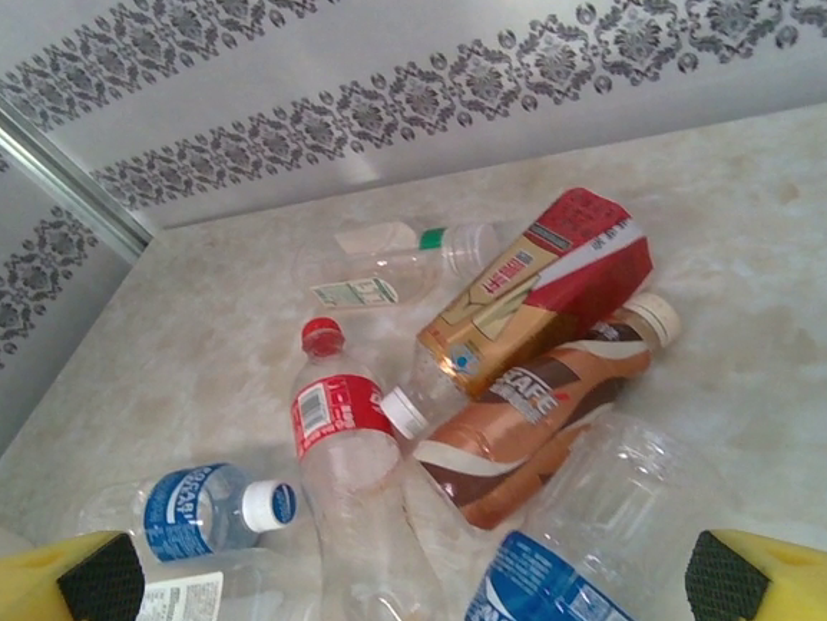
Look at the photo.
Input: If this image were split down the middle into two tiles, which tile would lack the blue-label bottle at (556, 613), left or right?
Output: left
Input: Which gripper side, right or left, should face away from the brown bottle at (528, 413) for a sideways push, as the camera sees it?
Output: left
